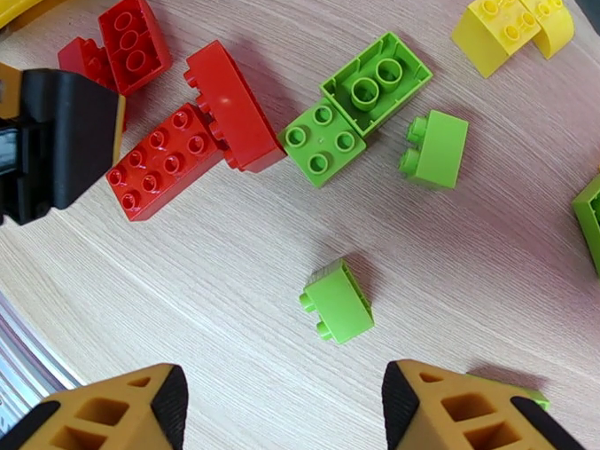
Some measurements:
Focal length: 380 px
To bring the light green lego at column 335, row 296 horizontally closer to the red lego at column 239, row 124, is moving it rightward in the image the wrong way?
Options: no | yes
yes
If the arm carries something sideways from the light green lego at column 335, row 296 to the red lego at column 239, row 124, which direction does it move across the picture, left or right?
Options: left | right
left
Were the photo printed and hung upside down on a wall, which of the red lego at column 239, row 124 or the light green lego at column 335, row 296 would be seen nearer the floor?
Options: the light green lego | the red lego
the red lego
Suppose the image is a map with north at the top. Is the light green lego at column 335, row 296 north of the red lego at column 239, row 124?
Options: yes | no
no
